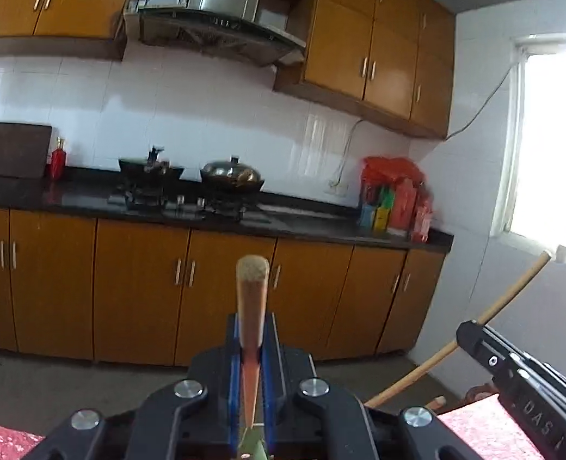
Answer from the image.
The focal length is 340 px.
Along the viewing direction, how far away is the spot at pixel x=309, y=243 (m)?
1.53 m
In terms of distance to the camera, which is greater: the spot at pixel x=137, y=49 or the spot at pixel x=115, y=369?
the spot at pixel x=137, y=49
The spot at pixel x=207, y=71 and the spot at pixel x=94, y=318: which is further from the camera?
the spot at pixel x=207, y=71
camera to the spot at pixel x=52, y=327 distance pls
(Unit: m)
1.14 m
